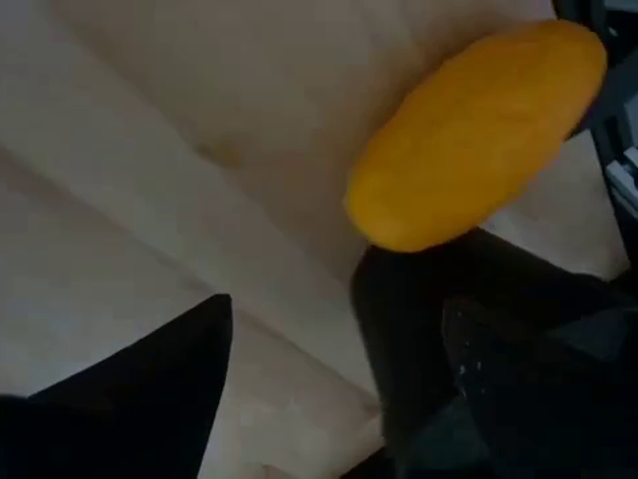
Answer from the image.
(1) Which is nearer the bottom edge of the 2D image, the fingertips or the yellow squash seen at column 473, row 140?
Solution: The fingertips.
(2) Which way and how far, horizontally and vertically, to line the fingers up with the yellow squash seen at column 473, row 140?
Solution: Right: 4.8 centimeters, then up: 3.8 centimeters.
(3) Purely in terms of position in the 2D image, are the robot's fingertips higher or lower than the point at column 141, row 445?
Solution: Higher.
